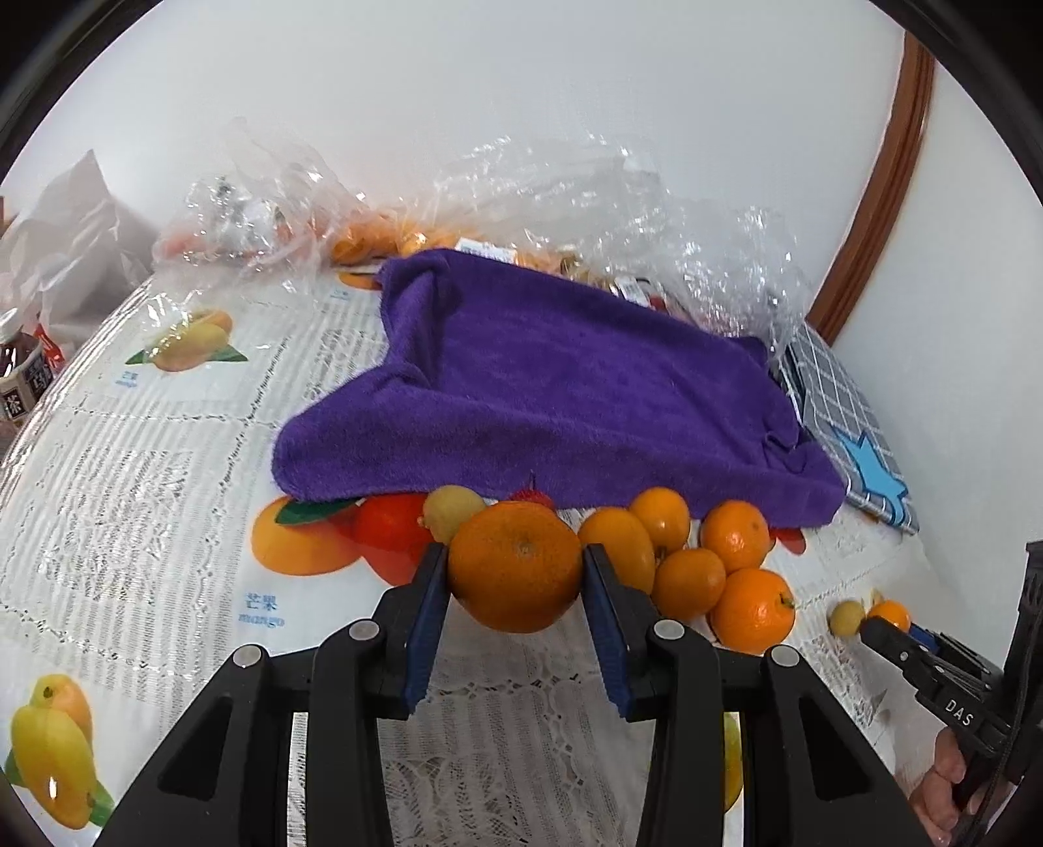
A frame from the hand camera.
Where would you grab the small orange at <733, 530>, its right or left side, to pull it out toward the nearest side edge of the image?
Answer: Right.
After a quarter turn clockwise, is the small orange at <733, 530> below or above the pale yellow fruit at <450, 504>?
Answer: Below.
